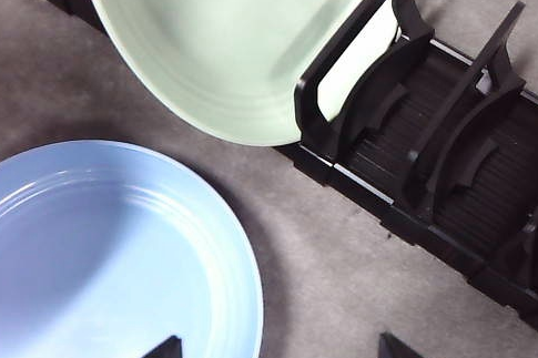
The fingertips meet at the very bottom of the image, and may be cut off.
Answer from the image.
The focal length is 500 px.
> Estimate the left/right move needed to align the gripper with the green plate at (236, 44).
0.022 meters to the left
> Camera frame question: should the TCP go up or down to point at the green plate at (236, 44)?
Up
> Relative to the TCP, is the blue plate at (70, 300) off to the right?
No
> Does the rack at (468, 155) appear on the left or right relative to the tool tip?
Right
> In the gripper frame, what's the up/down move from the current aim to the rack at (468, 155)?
0.008 meters up
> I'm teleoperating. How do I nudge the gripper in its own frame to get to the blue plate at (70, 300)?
0.116 meters to the left, 0.066 meters down, 0.143 meters forward
